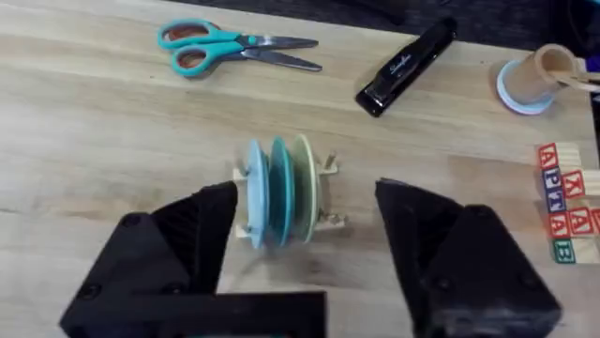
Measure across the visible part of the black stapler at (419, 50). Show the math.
Physical size: about 18.0 cm
Endpoints: (363, 108), (452, 18)
Size in pixels = sqrt((452 - 363)^2 + (108 - 18)^2) = 127 px
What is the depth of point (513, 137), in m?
0.47
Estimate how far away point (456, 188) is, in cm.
44.2
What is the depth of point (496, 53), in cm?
50.6
